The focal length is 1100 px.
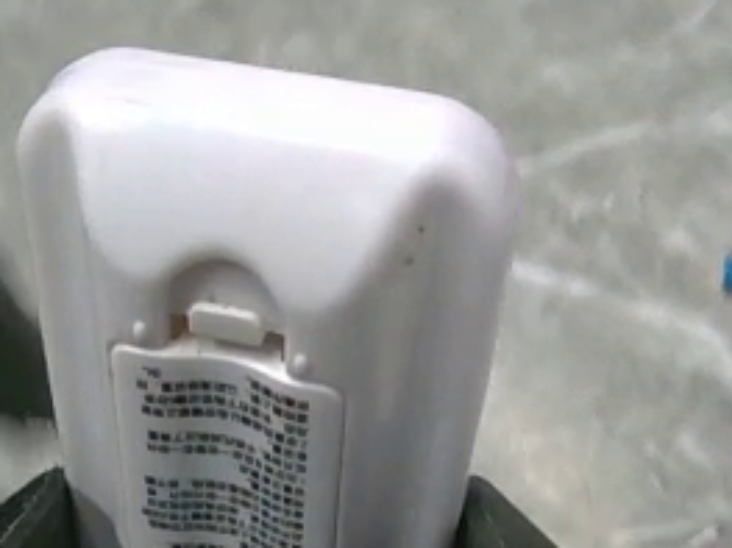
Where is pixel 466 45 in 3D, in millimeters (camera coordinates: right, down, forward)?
(35, -81, 401)

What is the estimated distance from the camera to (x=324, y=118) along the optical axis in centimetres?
9.7

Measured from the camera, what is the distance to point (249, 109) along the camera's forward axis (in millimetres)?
97

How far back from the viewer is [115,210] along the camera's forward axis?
0.099 m

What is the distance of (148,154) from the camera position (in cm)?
9.7

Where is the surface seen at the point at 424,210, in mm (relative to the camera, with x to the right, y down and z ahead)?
(5, -5, 96)

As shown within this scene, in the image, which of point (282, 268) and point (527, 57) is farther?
point (527, 57)

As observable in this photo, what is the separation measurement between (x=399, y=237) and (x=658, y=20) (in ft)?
1.056

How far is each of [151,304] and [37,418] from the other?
0.174ft

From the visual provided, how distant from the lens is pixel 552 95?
15.22 inches

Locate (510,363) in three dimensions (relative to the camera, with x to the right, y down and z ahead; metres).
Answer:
(0.046, 0.029, 0.350)

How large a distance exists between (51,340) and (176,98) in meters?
0.031

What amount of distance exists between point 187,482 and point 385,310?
0.033m

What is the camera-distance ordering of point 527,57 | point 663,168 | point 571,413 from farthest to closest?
point 527,57
point 663,168
point 571,413

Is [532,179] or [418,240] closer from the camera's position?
[418,240]

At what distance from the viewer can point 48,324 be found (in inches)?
4.38

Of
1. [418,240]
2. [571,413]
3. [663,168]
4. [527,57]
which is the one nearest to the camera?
[418,240]

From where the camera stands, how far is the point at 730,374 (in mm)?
337

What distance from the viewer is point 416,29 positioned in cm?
40.7

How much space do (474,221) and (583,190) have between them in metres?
0.280

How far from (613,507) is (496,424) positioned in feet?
0.142

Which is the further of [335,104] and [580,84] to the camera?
[580,84]

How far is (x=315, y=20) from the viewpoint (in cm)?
41.7
